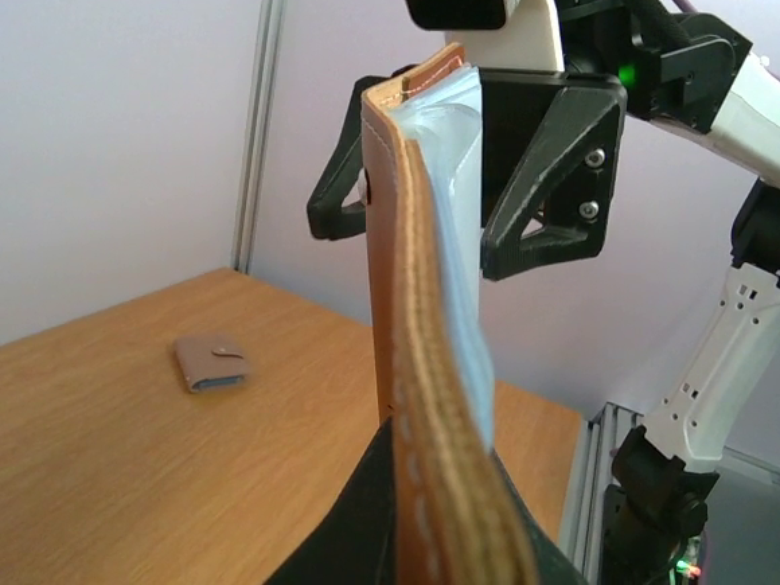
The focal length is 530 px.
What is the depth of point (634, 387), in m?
0.84
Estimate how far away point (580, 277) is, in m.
0.83
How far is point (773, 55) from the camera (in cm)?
66.9
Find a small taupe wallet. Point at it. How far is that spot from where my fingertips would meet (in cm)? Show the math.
Where the fingertips would meet: at (429, 445), depth ~ 9.5 cm
Small taupe wallet: at (213, 362), depth ~ 69.5 cm
Ahead = object depth - fingertip depth = 69.5 - 9.5 = 60.0 cm
Right of the fingertips ~ -28.3 cm
Down from the fingertips ~ 10.4 cm
Total distance = sqrt(ahead**2 + right**2 + down**2) = sqrt(60.0**2 + (-28.3)**2 + 10.4**2) = 67.1 cm
